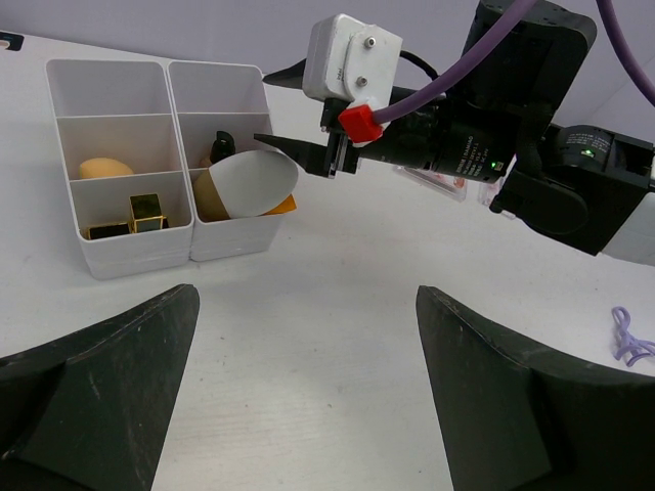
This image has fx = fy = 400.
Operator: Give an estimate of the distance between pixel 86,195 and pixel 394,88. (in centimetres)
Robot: Roughly 27.1 cm
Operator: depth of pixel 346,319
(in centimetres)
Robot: Roughly 44.3 cm
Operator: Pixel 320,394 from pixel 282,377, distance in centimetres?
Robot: Roughly 4.0 cm
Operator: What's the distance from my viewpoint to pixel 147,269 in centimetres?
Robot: Roughly 39.4 cm
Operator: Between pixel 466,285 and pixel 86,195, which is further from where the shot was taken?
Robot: Pixel 466,285
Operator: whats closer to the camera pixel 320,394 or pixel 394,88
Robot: Pixel 394,88
